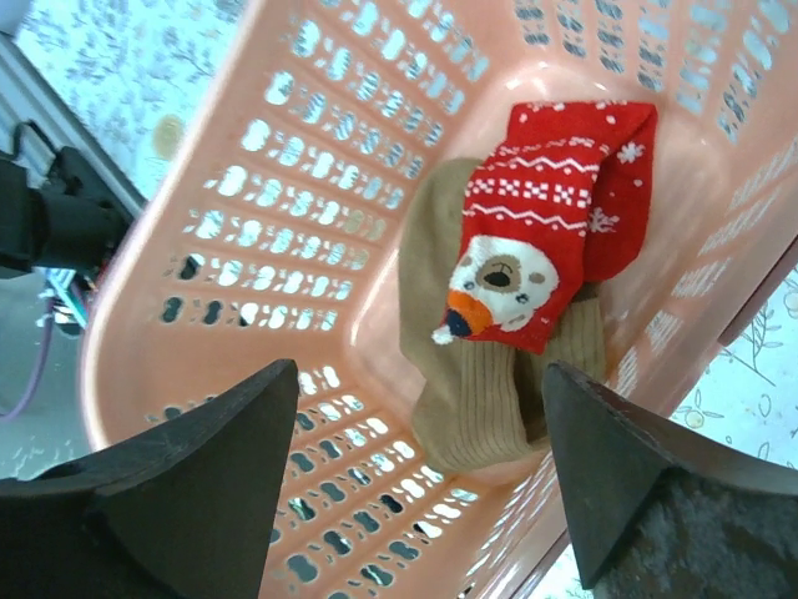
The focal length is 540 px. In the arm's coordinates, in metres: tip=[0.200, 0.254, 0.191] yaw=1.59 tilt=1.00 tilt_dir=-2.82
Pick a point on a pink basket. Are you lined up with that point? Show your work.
Pink basket: at (302, 225)
Where the gripper would land if lowered straight down: (557, 352)
Gap right in the picture ≈ -0.111 m
Gap up in the picture ≈ 0.068 m
Picture right, in the arm's axes = (cos(yaw), sin(yaw)) = (cos(1.59), sin(1.59)) = (-0.019, 1.000)
Picture up, in the arm's axes = (-sin(yaw), cos(yaw)) = (-1.000, -0.019)
Move = gap right · picture right + gap up · picture up = -0.111 · (-0.019, 1.000) + 0.068 · (-1.000, -0.019) = (-0.066, -0.112) m
Target = tip + move = (0.200, 0.254) + (-0.066, -0.112) = (0.134, 0.142) m
Distance to move = √((-0.066)² + (-0.112)²) = 0.130 m
Lined up (within 0.02 m)? 0.130 ≥ 0.02, so no
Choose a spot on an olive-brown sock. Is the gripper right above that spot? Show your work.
Olive-brown sock: at (475, 399)
Where the gripper would land if lowered straight down: (557, 352)
Gap right in the picture ≈ -0.035 m
Gap up in the picture ≈ -0.024 m
Picture right, in the arm's axes = (cos(yaw), sin(yaw)) = (cos(1.59), sin(1.59)) = (-0.019, 1.000)
Picture up, in the arm's axes = (-sin(yaw), cos(yaw)) = (-1.000, -0.019)
Move = gap right · picture right + gap up · picture up = -0.035 · (-0.019, 1.000) + (-0.024) · (-1.000, -0.019) = (0.025, -0.035) m
Target = tip + move = (0.200, 0.254) + (0.025, -0.035) = (0.225, 0.219) m
Distance to move = √(0.025² + (-0.035)²) = 0.043 m
Lined up (within 0.02 m)? 0.043 ≥ 0.02, so no
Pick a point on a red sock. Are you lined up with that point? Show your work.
Red sock: at (550, 212)
Where the gripper would land if lowered straight down: (557, 352)
Gap right in the picture ≈ 0.008 m
Gap up in the picture ≈ 0.072 m
Picture right, in the arm's axes = (cos(yaw), sin(yaw)) = (cos(1.59), sin(1.59)) = (-0.019, 1.000)
Picture up, in the arm's axes = (-sin(yaw), cos(yaw)) = (-1.000, -0.019)
Move = gap right · picture right + gap up · picture up = 0.008 · (-0.019, 1.000) + 0.072 · (-1.000, -0.019) = (-0.072, 0.007) m
Target = tip + move = (0.200, 0.254) + (-0.072, 0.007) = (0.128, 0.261) m
Distance to move = √((-0.072)² + 0.007²) = 0.072 m
Lined up (within 0.02 m)? 0.072 ≥ 0.02, so no
